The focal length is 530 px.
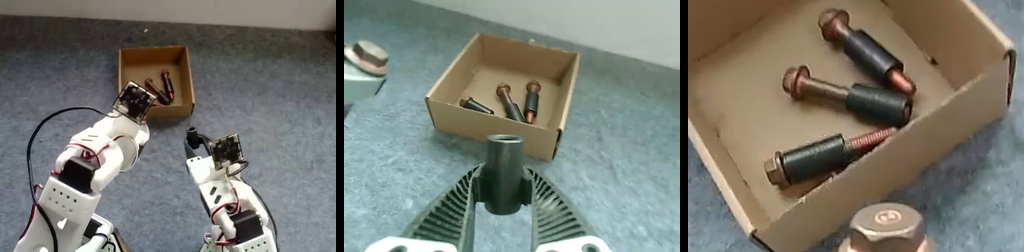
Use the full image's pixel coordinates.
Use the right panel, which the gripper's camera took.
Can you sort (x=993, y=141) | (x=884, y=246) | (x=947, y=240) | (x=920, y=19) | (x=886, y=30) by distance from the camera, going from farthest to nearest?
(x=886, y=30), (x=920, y=19), (x=993, y=141), (x=947, y=240), (x=884, y=246)

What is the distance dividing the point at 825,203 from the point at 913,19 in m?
0.13

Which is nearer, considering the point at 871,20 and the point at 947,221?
the point at 947,221

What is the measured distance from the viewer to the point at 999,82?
26.5cm

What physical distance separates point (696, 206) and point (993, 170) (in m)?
0.17

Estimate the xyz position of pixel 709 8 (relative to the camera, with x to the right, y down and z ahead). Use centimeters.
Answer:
(-8.4, -6.7, 32.5)

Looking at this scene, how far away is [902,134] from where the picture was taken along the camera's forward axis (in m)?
0.25

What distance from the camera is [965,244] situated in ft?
0.87

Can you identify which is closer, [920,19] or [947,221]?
[947,221]

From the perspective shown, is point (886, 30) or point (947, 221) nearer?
point (947, 221)

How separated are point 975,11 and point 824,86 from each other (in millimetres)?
95

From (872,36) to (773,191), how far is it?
0.11 metres

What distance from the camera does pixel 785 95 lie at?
1.076 ft

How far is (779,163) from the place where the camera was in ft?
0.93

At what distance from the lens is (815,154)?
286mm

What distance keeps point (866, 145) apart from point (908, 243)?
0.599 ft

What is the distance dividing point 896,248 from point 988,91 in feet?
0.57

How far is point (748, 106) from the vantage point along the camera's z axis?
330 millimetres

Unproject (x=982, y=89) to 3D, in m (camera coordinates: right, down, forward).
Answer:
(0.062, -0.018, 0.260)

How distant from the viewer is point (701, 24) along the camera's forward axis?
330 millimetres

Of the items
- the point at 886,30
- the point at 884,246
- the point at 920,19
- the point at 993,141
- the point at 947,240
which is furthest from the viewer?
the point at 886,30

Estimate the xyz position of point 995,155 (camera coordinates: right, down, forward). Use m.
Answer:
(0.076, 0.016, 0.284)

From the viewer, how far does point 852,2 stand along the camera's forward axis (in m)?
0.35
